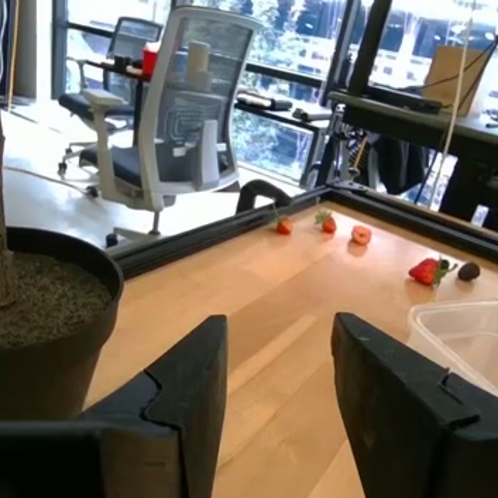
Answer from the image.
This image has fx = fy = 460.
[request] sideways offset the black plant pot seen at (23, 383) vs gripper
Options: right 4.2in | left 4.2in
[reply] left 4.2in
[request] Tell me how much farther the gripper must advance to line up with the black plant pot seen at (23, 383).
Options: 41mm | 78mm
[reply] 78mm
